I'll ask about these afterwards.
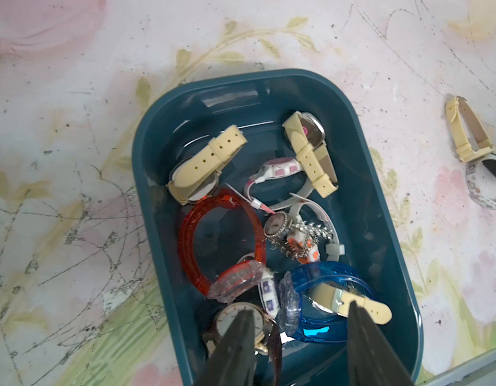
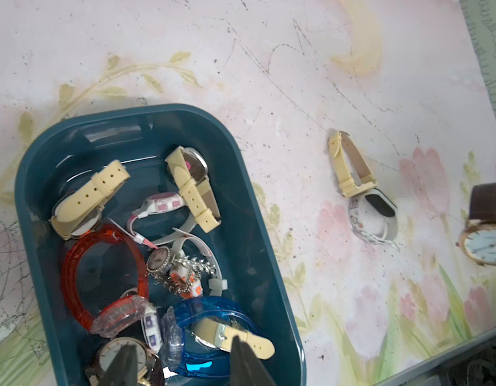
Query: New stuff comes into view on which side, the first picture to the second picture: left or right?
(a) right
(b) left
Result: a
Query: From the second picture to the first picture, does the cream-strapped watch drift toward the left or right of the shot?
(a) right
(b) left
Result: a
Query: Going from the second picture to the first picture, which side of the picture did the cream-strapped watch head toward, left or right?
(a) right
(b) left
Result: a
